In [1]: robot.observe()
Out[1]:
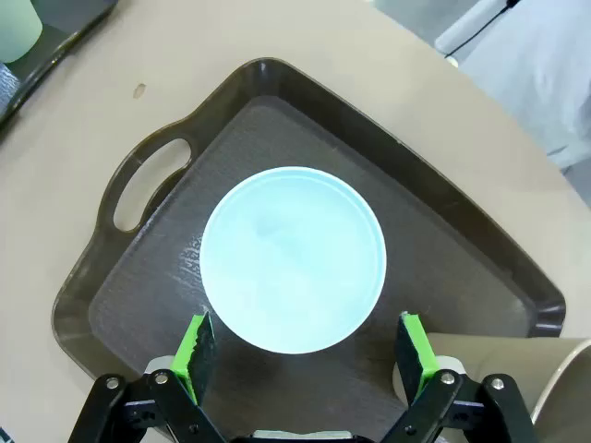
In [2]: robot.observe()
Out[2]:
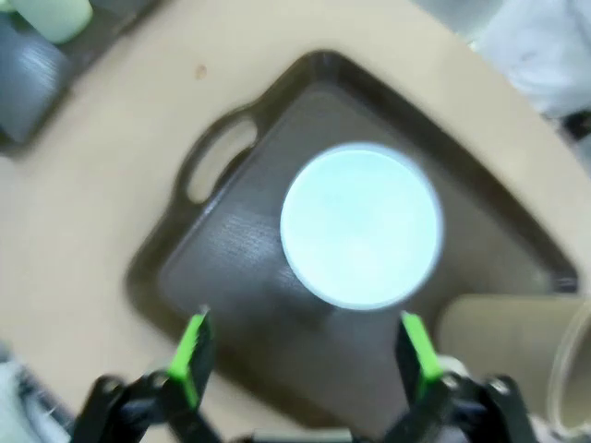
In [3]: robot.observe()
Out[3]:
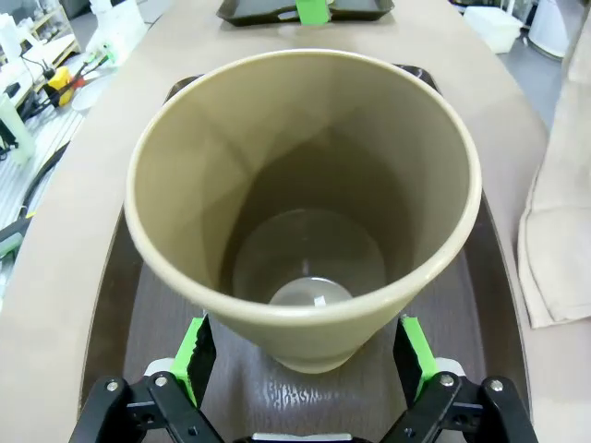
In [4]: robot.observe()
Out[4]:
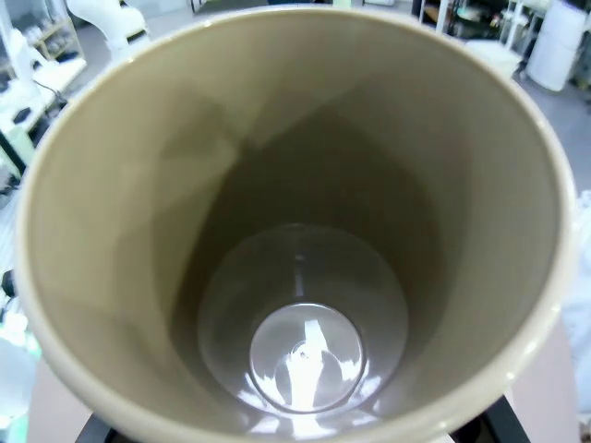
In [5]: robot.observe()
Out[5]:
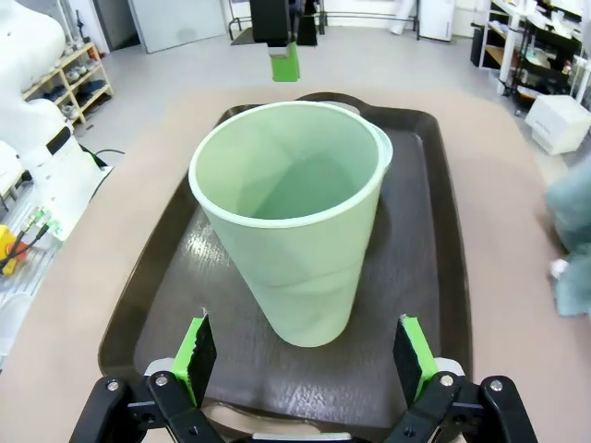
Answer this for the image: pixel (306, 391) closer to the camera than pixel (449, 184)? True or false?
true

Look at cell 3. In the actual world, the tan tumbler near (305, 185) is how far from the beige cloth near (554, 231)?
~247 millimetres

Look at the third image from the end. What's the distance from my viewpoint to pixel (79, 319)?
~229 millimetres

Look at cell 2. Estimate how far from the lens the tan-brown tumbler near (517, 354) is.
~157 millimetres

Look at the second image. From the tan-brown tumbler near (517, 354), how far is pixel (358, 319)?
~139 millimetres

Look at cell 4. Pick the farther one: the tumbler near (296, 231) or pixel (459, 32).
pixel (459, 32)

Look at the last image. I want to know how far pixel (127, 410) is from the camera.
~81 millimetres

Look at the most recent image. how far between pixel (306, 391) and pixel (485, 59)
~3206 millimetres

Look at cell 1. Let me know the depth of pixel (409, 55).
~304 millimetres

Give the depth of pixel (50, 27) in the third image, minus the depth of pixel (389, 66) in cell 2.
1795 millimetres

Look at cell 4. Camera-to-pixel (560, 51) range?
~1869 millimetres

